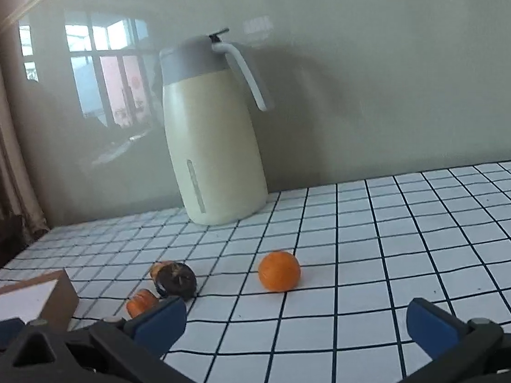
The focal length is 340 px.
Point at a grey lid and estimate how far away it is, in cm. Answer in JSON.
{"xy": [189, 60], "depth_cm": 40.6}
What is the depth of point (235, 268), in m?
0.372
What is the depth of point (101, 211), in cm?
66.8
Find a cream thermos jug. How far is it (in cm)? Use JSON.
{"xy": [210, 134], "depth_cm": 43.9}
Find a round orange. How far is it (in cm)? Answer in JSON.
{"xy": [278, 271], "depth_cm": 30.3}
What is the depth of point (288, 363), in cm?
23.0
